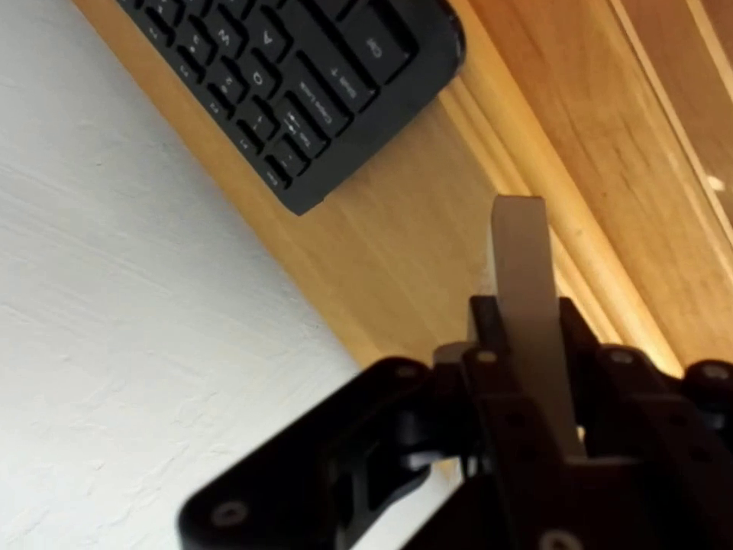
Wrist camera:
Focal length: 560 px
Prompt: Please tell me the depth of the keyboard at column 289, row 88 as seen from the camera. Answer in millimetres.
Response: approx. 217 mm

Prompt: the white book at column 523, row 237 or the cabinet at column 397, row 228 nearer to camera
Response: the white book

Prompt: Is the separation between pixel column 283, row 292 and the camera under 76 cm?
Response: yes

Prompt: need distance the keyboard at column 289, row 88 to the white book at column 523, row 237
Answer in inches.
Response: approx. 4.3 in

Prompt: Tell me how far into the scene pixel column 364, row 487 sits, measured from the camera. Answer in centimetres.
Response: approx. 10.6 cm

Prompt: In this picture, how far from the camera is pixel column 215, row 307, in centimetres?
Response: approx. 40.1 cm

